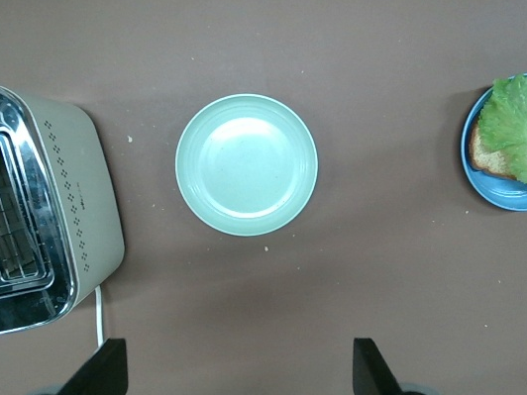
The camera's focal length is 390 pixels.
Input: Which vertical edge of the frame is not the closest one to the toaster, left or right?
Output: Right
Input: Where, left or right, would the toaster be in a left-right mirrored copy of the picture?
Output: Right
